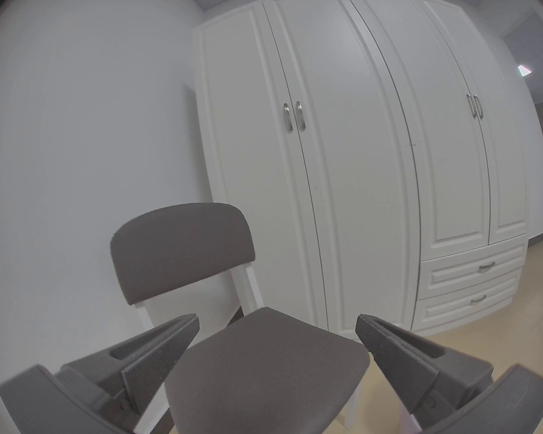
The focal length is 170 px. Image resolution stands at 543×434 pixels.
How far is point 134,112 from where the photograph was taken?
1.935 ft

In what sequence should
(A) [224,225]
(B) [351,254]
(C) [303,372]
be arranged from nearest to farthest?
(C) [303,372] < (A) [224,225] < (B) [351,254]

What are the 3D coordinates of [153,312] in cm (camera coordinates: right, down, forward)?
(-47.4, 36.8, 55.2)

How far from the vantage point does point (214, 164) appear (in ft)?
2.270

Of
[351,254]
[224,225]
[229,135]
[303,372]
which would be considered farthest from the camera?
[229,135]

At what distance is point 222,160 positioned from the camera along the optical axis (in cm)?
68.1

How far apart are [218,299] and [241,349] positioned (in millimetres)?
653

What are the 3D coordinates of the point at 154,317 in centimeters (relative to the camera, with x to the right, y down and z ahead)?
(-47.2, 38.6, 54.7)

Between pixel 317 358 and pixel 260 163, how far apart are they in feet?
2.046

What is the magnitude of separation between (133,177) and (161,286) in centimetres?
49.0

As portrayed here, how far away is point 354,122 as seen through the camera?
0.540 meters

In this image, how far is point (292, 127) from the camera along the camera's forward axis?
596 millimetres

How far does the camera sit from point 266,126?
24.36 inches

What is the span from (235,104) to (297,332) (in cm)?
81.3

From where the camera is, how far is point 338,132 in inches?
22.05

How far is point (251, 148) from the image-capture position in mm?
645

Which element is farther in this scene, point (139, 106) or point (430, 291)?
point (139, 106)

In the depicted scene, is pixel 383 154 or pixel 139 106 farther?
pixel 139 106

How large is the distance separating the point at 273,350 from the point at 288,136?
65.8 centimetres

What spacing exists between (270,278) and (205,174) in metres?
0.738

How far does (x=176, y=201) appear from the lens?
2.591 feet

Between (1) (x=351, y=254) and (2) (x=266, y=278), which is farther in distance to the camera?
(2) (x=266, y=278)

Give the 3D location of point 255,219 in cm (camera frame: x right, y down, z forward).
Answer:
(-6.2, 0.9, 68.1)
